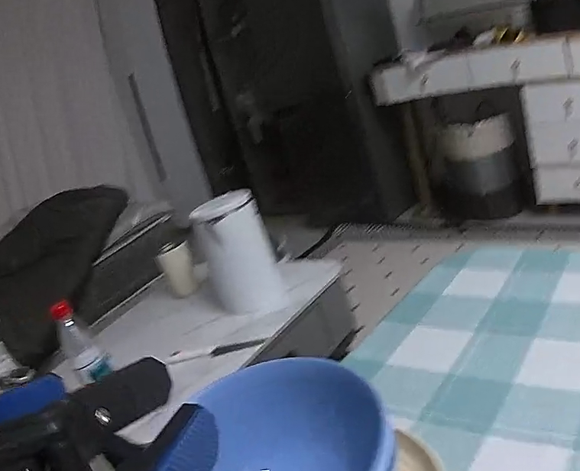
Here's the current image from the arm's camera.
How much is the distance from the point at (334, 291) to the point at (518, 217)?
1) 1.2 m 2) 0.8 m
1
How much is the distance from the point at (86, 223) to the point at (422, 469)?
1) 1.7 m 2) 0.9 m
1
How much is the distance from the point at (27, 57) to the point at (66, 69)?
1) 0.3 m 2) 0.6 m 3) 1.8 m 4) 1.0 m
1
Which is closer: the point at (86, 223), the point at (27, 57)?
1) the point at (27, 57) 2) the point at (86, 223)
2
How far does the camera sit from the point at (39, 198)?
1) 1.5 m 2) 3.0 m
2
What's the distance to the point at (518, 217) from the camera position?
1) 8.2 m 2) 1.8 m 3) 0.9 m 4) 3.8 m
2
